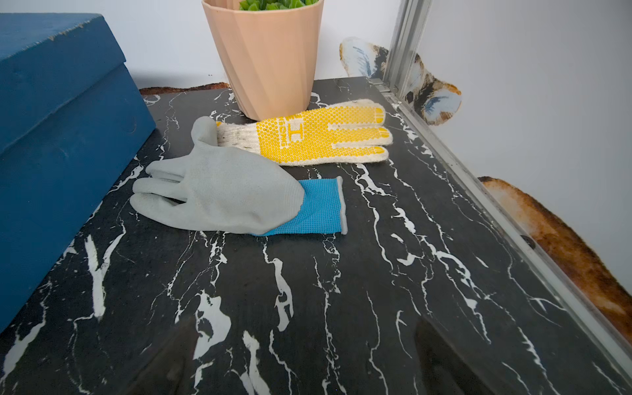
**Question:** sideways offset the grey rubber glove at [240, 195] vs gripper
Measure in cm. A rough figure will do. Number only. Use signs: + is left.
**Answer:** +6

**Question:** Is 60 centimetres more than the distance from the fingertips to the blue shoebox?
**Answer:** yes

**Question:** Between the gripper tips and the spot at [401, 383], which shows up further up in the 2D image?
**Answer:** the gripper tips

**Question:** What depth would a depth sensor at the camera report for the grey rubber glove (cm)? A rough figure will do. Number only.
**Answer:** 20

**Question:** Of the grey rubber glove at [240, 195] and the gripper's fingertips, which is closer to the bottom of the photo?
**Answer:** the gripper's fingertips

